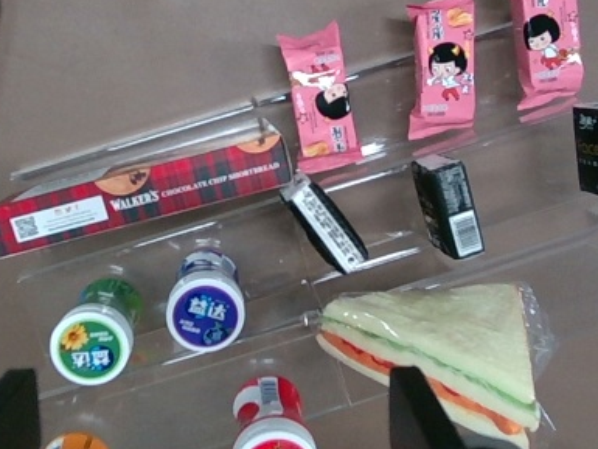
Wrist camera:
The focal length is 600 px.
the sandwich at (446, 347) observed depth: 15 in
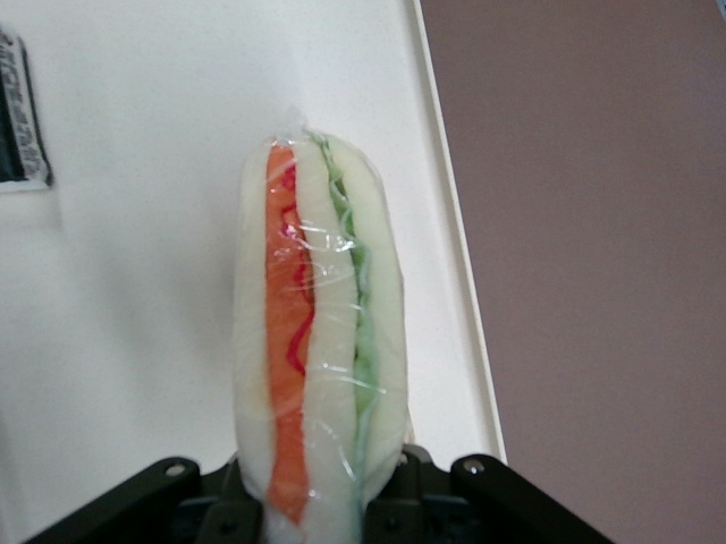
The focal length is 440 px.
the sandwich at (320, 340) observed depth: 4 in
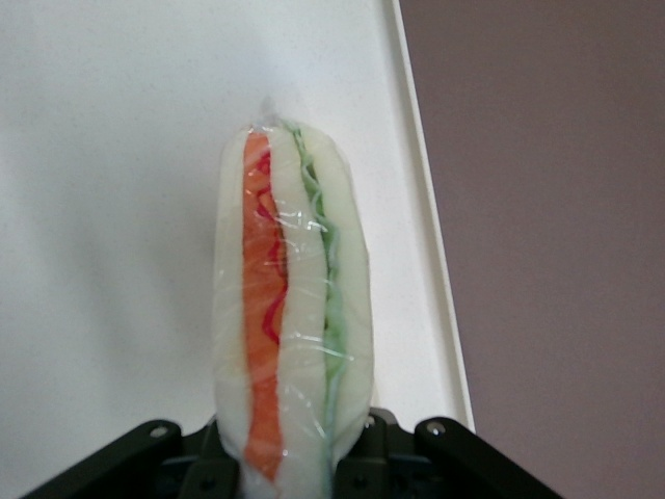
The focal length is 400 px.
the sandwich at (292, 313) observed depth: 4 in
